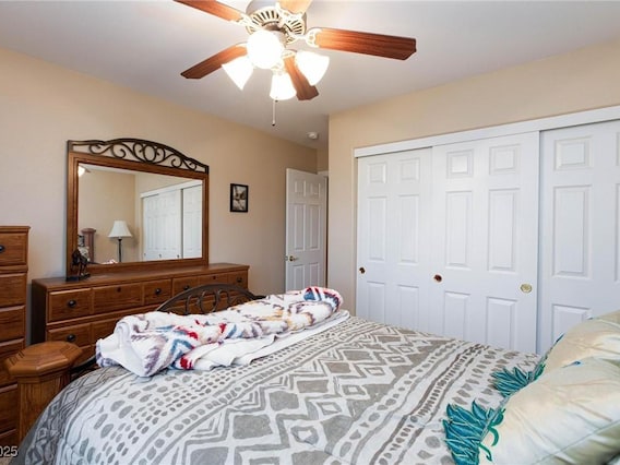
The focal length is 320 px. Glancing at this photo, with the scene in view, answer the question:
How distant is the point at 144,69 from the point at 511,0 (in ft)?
8.02

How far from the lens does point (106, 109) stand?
2.66 metres

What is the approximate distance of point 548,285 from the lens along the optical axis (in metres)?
2.34

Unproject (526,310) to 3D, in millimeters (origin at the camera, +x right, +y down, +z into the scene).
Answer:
(1601, 577, 2400)

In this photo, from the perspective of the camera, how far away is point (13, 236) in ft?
6.11

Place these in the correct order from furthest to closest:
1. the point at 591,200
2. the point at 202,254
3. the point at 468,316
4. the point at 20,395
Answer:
the point at 202,254, the point at 468,316, the point at 591,200, the point at 20,395

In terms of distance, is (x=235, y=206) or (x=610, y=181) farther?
(x=235, y=206)

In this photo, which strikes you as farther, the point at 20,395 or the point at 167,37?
the point at 167,37

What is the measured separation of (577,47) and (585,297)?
168 centimetres

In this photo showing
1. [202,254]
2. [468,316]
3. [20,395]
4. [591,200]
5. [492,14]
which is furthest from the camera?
[202,254]

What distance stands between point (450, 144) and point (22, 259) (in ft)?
10.3

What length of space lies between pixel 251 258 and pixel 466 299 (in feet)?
7.66

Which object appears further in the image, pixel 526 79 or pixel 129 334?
pixel 526 79

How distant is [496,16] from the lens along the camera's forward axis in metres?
1.86

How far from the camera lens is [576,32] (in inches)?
79.3

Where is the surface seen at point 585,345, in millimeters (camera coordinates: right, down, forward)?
(781, 321, 923)

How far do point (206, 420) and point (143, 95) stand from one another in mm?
2925

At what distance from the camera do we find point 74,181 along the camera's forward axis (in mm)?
2476

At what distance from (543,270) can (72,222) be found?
3.56 m

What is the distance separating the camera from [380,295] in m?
3.14

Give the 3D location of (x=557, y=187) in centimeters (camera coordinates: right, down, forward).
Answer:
(176, -32, 231)

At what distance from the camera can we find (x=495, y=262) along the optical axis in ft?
8.34

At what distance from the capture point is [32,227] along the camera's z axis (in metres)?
2.28
